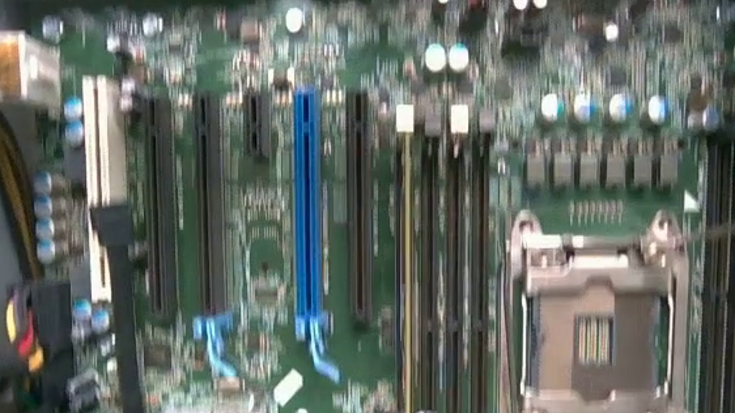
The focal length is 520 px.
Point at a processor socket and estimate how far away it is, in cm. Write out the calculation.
Location: (602, 302)
Edges: (521, 335), (687, 335)
Size in the image = 687 - 521 = 166 px
Real size ≈ 6.8 cm
Distance = focal length × real size / size in the image = 520 × 6.8 / 166 = 21.3 cm
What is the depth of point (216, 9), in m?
0.208
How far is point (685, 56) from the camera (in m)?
0.203
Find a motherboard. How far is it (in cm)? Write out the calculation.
Location: (416, 198)
Edges: (43, 259), (705, 249)
Size in the image = √((705 - 43)² + (259 - 249)²) = 662 px
Real size ≈ 27.1 cm
Distance = focal length × real size / size in the image = 520 × 27.1 / 662 = 21.3 cm
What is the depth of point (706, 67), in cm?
20.3
